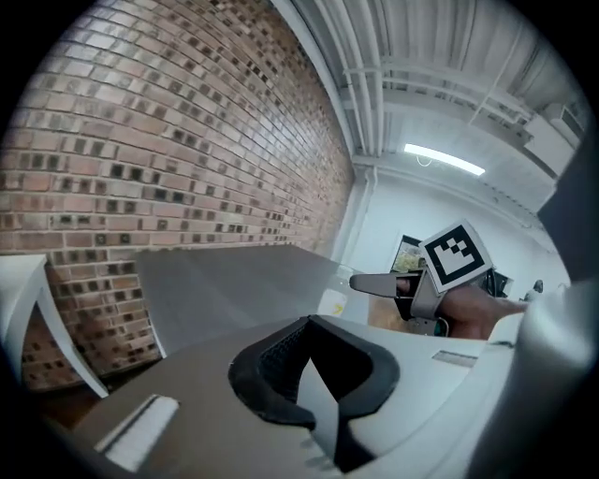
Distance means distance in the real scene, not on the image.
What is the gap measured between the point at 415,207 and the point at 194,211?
11.377 ft

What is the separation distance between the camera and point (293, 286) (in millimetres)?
565

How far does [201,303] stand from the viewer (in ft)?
1.007

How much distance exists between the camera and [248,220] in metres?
0.856

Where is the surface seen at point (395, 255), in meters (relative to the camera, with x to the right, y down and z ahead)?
(1.939, 0.320, 2.637)

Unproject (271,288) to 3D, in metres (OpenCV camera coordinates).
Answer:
(-0.114, 0.179, 0.503)

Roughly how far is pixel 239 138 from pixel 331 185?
1499 millimetres

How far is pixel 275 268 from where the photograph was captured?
707 mm

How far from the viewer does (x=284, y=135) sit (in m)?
0.840

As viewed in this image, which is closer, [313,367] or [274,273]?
[313,367]

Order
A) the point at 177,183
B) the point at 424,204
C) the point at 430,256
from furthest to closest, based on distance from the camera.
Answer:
the point at 424,204
the point at 177,183
the point at 430,256

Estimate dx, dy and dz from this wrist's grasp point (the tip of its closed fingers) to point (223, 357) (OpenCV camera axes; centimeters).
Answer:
(-15.5, 16.5, 8.7)

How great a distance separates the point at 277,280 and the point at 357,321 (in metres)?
0.351

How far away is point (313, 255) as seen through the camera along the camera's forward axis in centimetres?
118.7

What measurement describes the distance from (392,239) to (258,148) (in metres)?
2.920

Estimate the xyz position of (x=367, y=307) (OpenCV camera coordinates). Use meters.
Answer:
(0.278, 0.287, 0.543)

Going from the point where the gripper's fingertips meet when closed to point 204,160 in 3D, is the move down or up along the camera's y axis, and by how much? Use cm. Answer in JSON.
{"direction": "up", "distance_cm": 41.0}

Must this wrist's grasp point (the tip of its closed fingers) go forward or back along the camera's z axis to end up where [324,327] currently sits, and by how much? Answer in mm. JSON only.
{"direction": "back", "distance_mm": 26}

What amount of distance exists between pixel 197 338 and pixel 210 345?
1.25 inches

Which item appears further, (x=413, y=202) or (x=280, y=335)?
(x=413, y=202)

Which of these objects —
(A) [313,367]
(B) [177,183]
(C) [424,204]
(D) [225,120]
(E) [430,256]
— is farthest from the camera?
(C) [424,204]

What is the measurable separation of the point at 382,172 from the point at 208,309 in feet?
9.958

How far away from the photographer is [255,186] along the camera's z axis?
80.8cm

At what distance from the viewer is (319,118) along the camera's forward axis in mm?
1092

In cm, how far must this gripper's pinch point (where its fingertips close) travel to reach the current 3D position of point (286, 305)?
36.0

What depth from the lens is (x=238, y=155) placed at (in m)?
0.634

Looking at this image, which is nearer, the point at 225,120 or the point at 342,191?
the point at 225,120
